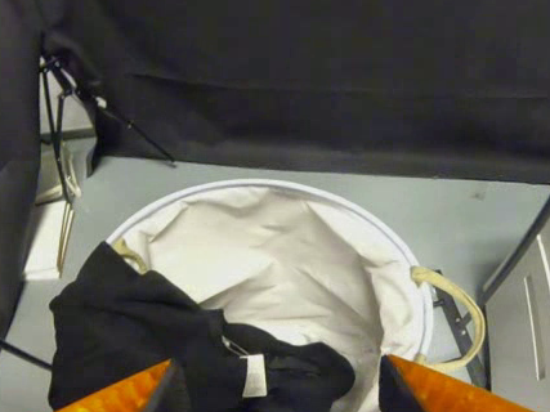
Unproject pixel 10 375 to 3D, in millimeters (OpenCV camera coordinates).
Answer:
(-736, 556, 889)

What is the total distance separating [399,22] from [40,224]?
3.679 feet

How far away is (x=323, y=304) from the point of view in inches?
25.47

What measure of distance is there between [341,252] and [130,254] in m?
0.266

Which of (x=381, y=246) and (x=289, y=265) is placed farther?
(x=289, y=265)

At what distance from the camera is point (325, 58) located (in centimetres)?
83.7

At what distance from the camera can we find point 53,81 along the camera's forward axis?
0.887m

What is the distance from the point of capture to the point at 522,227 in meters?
0.947

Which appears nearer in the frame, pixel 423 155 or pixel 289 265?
pixel 289 265

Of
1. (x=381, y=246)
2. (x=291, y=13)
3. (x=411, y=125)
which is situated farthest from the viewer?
(x=411, y=125)

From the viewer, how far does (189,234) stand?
539 mm

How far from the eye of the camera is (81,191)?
109.9 centimetres

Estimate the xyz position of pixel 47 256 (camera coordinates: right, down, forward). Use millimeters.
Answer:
(-648, 174, 1038)

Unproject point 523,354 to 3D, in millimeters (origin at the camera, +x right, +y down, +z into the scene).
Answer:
(416, 292, 559)

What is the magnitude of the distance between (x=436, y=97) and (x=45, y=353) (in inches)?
49.19

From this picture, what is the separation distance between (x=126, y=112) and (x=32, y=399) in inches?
36.53

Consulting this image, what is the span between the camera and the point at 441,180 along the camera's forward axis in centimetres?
105.0

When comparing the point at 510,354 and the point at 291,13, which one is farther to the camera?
the point at 291,13

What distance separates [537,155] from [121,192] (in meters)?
1.161

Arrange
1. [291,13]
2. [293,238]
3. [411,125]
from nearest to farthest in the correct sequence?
[293,238], [291,13], [411,125]

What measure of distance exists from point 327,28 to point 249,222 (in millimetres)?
522

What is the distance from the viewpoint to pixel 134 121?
1.020m

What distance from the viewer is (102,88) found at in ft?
3.089
